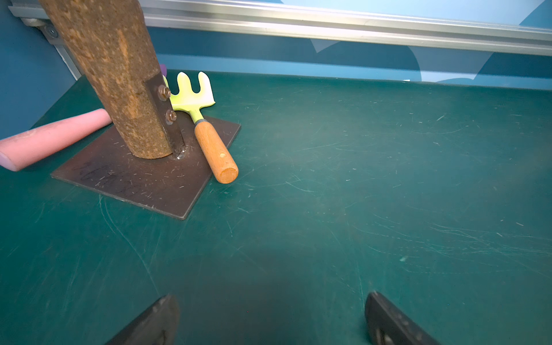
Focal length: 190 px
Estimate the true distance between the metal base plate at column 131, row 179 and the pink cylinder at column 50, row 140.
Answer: 3.6 inches
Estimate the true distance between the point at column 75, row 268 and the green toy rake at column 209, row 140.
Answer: 5.4 inches
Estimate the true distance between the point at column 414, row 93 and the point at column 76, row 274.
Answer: 19.4 inches
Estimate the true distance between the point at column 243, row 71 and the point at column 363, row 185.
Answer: 11.1 inches
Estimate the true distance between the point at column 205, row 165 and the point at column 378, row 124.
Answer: 9.6 inches
